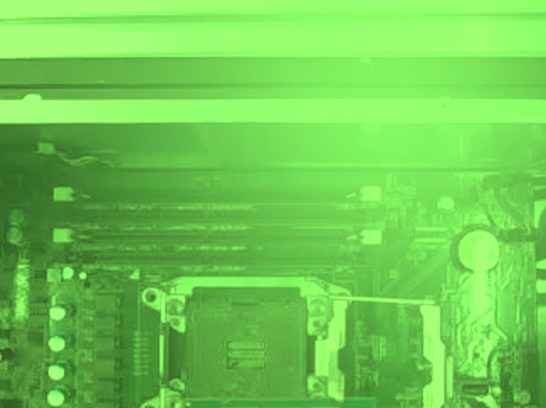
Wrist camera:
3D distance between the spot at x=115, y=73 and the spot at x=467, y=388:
8.9 inches.
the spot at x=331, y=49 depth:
14.2 inches.
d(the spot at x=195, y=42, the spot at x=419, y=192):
5.6 inches.
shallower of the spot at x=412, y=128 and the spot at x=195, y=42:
The spot at x=412, y=128.
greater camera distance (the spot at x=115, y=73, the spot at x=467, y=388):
The spot at x=467, y=388.
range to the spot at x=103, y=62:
7.3 inches.
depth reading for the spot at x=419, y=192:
13.2 inches.
